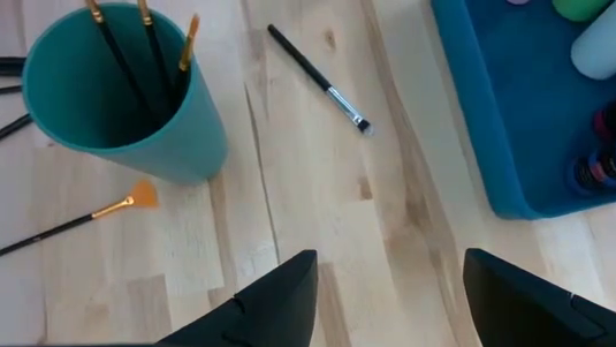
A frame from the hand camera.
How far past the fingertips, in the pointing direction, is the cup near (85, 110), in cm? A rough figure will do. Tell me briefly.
The axial distance from the jaws to the cup near (85, 110) is 14 centimetres.
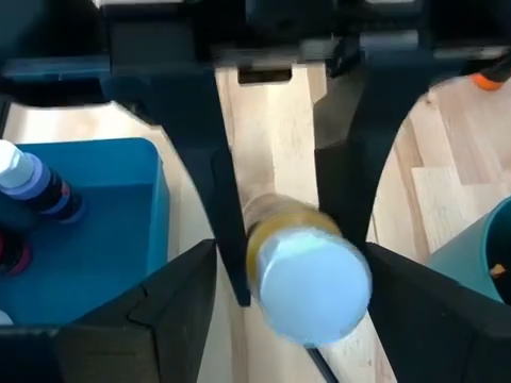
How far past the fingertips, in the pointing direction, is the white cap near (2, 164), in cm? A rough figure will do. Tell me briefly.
The axial distance from the jaws to the white cap near (2, 164) is 12 centimetres.
